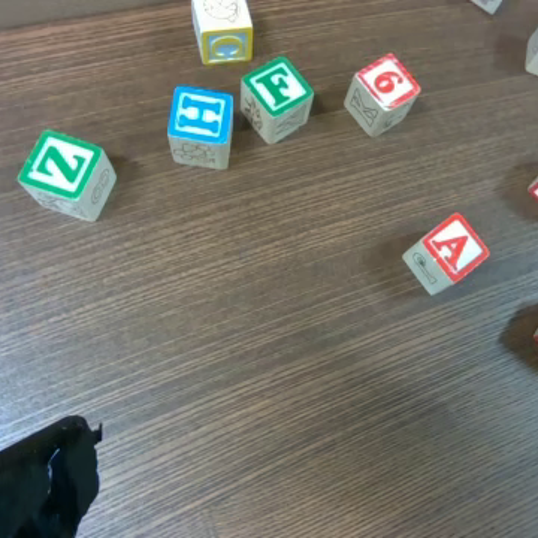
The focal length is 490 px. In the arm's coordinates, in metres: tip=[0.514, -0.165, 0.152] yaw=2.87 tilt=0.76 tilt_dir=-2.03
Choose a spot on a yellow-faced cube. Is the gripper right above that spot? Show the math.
Yellow-faced cube: at (230, 36)
Spot straight below the gripper: (278, 425)
Gap right in the image ≈ -0.038 m
Gap up in the image ≈ 0.207 m
Image right, in the arm's axes = (cos(yaw), sin(yaw)) = (cos(2.87), sin(2.87)) = (-0.963, 0.268)
Image up, in the arm's axes = (-sin(yaw), cos(yaw)) = (-0.268, -0.963)
Move = gap right × image right + gap up × image up = -0.038 × (-0.963, 0.268) + 0.207 × (-0.268, -0.963) = (-0.019, -0.210) m
New position = tip + move = (0.514, -0.165) + (-0.019, -0.210) = (0.495, -0.375) m
Length of the move = √((-0.019)² + (-0.210)²) = 0.211 m
Lined up (within 0.02 m)? 0.211 ≥ 0.02, so no
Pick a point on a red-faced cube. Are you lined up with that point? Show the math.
Red-faced cube: at (383, 90)
Spot straight below the gripper: (278, 425)
Gap right in the image ≈ 0.049 m
Gap up in the image ≈ 0.180 m
Image right, in the arm's axes = (cos(yaw), sin(yaw)) = (cos(2.87), sin(2.87)) = (-0.963, 0.268)
Image up, in the arm's axes = (-sin(yaw), cos(yaw)) = (-0.268, -0.963)
Move = gap right × image right + gap up × image up = 0.049 × (-0.963, 0.268) + 0.180 × (-0.268, -0.963) = (-0.095, -0.160) m
New position = tip + move = (0.514, -0.165) + (-0.095, -0.160) = (0.419, -0.325) m
Length of the move = √((-0.095)² + (-0.160)²) = 0.186 m
Lined up (within 0.02 m)? 0.186 ≥ 0.02, so no
